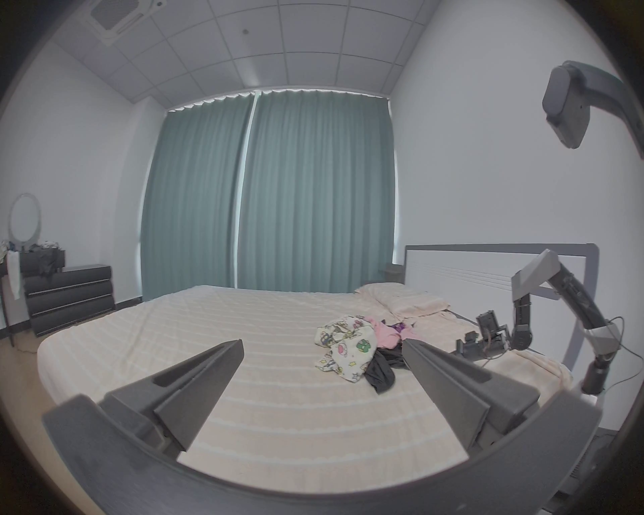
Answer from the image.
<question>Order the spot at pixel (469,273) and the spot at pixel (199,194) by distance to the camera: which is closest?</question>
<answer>Looks like the spot at pixel (469,273).</answer>
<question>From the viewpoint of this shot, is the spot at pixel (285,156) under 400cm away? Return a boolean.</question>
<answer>True</answer>
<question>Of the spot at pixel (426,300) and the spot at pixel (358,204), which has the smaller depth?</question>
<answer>The spot at pixel (426,300), I think.</answer>
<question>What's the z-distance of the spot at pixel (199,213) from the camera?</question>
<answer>Its depth is about 177cm.</answer>
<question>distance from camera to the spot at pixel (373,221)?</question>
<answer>It's about 190cm away.</answer>
